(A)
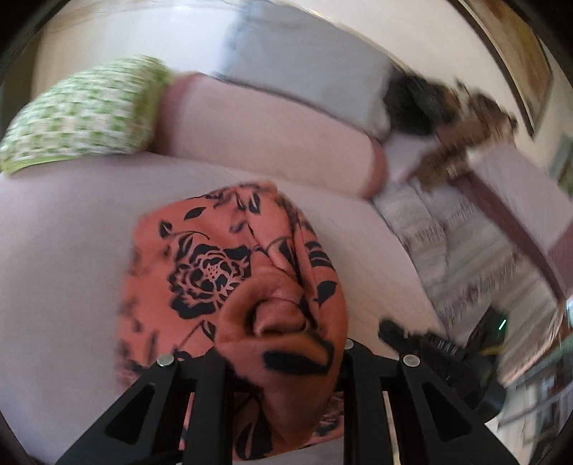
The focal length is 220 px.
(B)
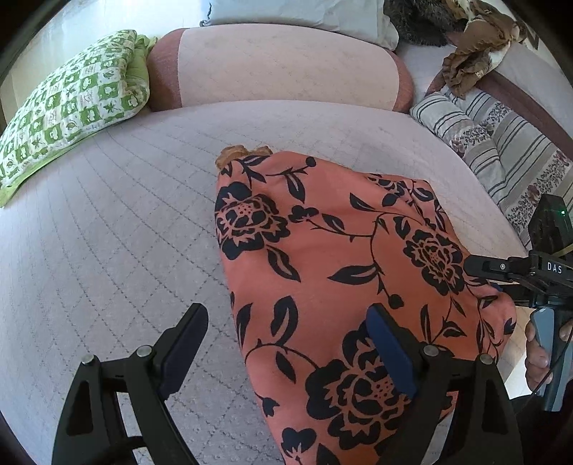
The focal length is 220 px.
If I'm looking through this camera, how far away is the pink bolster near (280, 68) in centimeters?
42.0
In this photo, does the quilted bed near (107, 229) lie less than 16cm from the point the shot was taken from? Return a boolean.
False
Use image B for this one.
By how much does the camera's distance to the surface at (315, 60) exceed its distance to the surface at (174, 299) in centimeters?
24.3
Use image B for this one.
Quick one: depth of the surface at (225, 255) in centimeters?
17.4
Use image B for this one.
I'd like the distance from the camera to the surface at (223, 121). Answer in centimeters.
37.2
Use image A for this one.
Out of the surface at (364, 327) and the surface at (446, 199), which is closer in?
surface at (364, 327)
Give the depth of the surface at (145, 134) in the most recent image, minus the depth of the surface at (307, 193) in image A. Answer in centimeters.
-30.3
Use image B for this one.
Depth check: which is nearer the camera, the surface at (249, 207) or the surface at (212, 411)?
surface at (212, 411)
